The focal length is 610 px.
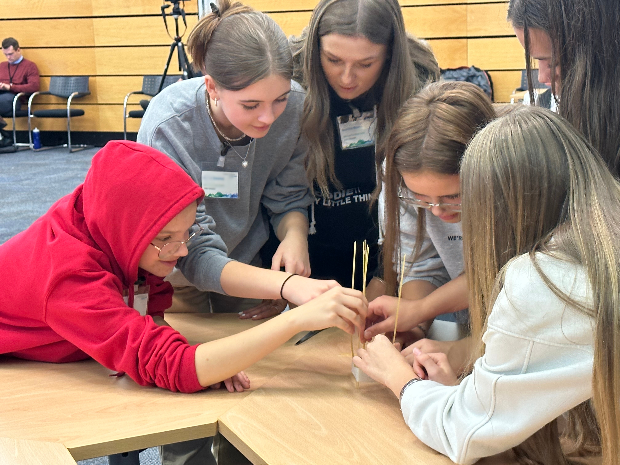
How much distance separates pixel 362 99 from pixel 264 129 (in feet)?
1.08

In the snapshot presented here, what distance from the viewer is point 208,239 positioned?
1521 millimetres

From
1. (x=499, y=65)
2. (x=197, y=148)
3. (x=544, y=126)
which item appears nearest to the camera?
(x=544, y=126)

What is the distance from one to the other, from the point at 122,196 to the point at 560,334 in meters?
0.86

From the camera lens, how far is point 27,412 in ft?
3.68

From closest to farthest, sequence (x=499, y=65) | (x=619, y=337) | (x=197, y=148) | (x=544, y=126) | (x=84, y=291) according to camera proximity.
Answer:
1. (x=619, y=337)
2. (x=544, y=126)
3. (x=84, y=291)
4. (x=197, y=148)
5. (x=499, y=65)

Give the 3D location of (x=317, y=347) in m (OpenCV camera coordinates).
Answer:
(0.02, 0.27, 1.44)

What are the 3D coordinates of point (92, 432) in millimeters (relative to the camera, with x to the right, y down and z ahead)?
(-373, 343, 1050)

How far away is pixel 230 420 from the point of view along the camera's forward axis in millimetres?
1092

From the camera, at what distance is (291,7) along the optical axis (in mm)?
6891

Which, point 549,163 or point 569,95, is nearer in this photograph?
point 549,163

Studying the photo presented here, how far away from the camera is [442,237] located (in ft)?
5.00

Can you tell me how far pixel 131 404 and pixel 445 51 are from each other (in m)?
6.04

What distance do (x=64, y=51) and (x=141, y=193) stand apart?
8260 millimetres

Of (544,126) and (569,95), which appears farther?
(569,95)

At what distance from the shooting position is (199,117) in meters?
1.59

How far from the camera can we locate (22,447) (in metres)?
1.00

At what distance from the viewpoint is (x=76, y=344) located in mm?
1222

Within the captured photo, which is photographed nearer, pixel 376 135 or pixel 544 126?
pixel 544 126

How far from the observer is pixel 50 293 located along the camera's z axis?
1.20 m

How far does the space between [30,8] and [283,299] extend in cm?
855

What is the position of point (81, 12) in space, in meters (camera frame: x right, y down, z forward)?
(-3.09, -2.97, 8.27)

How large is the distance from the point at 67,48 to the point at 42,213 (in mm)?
4646
